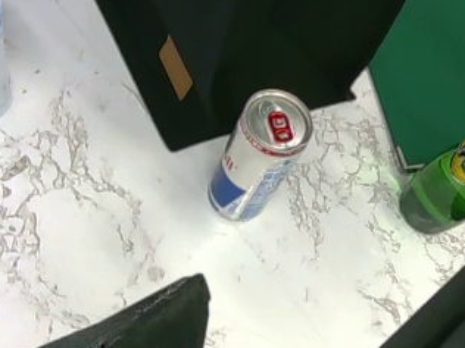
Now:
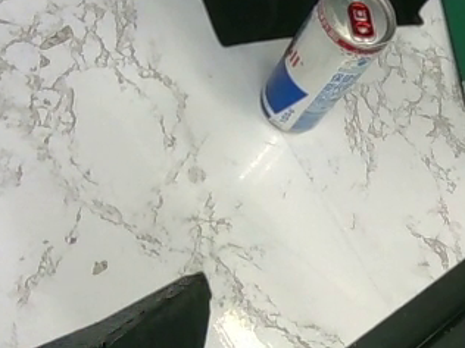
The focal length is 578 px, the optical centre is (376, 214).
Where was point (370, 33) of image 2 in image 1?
[290, 137]
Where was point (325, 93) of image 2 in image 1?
[261, 188]
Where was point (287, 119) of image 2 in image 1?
[234, 211]
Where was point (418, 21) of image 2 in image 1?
[350, 96]
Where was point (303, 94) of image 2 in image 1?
[242, 191]
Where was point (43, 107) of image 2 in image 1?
[9, 234]
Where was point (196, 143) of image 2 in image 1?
[152, 244]
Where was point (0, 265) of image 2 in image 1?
out of view
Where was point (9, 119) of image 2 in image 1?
out of view
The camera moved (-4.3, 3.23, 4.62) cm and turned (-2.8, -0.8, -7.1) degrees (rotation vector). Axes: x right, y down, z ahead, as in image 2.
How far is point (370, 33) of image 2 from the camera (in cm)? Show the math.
Match in image 1: (290, 137)
Lens distortion: small
Without the rotation = (290, 137) rotated by (2.8, 0.8, 7.1) degrees = (310, 99)
Parallax in y = 99 - 33 = 66 px
Pixels from centre = 99 - 214 = -115 px
Depth = (focal length · move down - pixels from centre · move ahead) / parallax = (578 · 3.23 - (-115) · 4.62) / 66 = (1866.94 - (-531.3)) / 66 = 2398.24 / 66 = 36.3 cm
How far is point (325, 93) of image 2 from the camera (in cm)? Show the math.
Match in image 1: (261, 188)
Lens distortion: small
Without the rotation = (261, 188) rotated by (2.8, 0.8, 7.1) degrees = (275, 146)
Parallax in y = 146 - 93 = 53 px
Pixels from centre = 146 - 214 = -68 px
Depth = (focal length · move down - pixels from centre · move ahead) / parallax = (578 · 3.23 - (-68) · 4.62) / 53 = (1866.94 - (-314.16)) / 53 = 2181.1 / 53 = 41.2 cm
